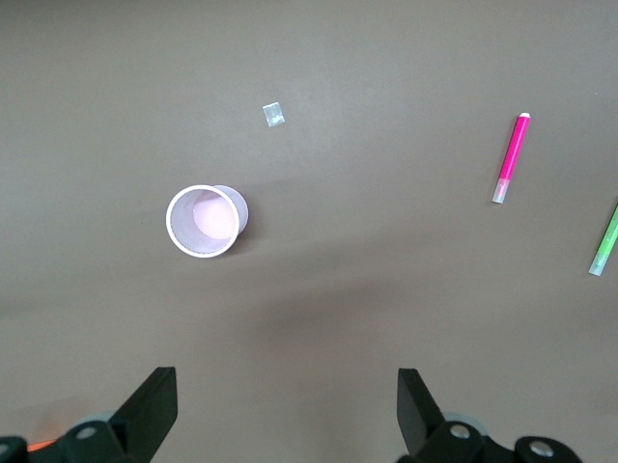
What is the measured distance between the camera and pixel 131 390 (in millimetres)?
601

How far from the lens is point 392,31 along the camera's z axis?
0.509m

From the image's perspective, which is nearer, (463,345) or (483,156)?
(483,156)

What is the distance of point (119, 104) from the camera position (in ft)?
1.714

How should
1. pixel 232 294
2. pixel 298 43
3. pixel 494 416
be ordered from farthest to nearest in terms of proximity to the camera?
1. pixel 494 416
2. pixel 232 294
3. pixel 298 43

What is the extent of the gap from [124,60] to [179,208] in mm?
230

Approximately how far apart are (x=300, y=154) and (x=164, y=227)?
228 mm

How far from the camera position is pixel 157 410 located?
132mm

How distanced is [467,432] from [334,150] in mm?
470

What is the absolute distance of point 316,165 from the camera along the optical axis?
1.775 feet

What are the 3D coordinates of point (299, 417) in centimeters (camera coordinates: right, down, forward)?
(-2.0, 29.9, 61.2)

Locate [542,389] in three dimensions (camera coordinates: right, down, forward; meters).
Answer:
(0.378, 0.253, 0.609)

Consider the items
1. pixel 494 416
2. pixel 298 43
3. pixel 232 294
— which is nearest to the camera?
pixel 298 43

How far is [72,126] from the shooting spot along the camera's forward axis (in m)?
0.527

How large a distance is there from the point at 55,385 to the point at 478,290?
690 mm

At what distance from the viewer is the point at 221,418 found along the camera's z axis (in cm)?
61.1

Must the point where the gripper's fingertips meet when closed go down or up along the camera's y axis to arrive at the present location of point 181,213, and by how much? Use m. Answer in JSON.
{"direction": "up", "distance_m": 0.091}

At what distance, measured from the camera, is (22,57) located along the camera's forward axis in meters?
0.509

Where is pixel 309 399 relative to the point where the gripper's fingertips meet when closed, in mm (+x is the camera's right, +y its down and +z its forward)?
(6, 205, 443)

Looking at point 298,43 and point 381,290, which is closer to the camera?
point 298,43

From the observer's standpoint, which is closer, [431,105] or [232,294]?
[431,105]

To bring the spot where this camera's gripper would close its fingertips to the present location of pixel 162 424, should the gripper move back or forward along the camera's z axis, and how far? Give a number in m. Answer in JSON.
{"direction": "back", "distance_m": 0.029}

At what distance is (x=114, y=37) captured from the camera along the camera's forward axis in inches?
19.93

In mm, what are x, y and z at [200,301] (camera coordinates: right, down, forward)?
(-172, 101, 575)

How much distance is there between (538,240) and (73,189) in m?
0.697

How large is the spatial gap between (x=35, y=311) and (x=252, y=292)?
0.340m

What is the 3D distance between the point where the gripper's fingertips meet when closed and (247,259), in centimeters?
41.0
